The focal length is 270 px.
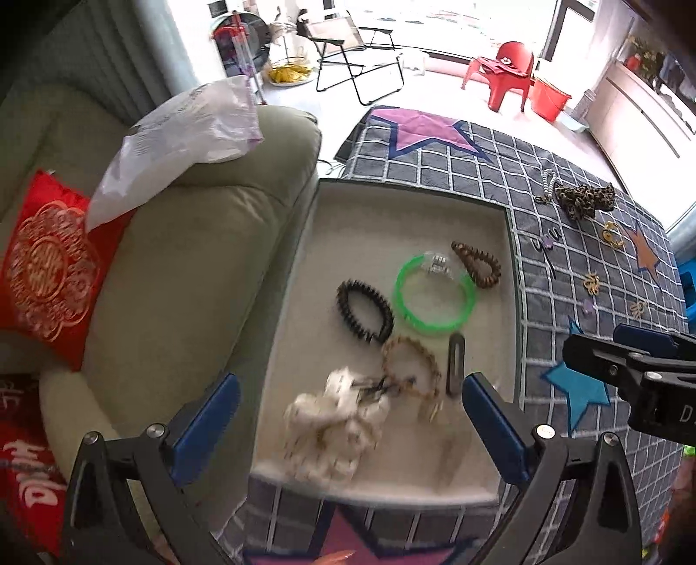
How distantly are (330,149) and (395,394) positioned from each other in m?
1.221

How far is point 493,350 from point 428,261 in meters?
0.111

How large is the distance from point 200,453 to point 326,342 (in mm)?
172

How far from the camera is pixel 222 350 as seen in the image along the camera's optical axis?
404 millimetres

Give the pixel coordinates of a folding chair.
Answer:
[353,49]

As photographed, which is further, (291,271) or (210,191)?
(210,191)

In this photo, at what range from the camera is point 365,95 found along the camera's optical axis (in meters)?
1.323

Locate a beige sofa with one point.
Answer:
(195, 260)

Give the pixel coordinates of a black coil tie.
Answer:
(363, 310)

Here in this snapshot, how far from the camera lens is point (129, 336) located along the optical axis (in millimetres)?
351

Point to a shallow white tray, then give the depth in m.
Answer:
(391,208), 0.280 m

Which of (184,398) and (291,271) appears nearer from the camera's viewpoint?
(291,271)

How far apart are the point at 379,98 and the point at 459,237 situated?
1554mm

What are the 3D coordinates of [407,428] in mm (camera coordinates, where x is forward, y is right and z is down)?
(208, 48, 112)

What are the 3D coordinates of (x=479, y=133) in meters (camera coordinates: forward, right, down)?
(0.355, 0.218, -0.279)

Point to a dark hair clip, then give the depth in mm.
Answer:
[455, 363], 225 mm

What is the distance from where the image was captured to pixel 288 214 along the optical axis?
0.481m

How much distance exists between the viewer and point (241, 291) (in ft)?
1.386

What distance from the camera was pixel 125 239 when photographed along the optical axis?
0.420 m

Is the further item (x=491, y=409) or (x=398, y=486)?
(x=398, y=486)

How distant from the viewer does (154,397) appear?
32.2cm

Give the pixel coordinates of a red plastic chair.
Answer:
(504, 70)

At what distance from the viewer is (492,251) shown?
264 mm
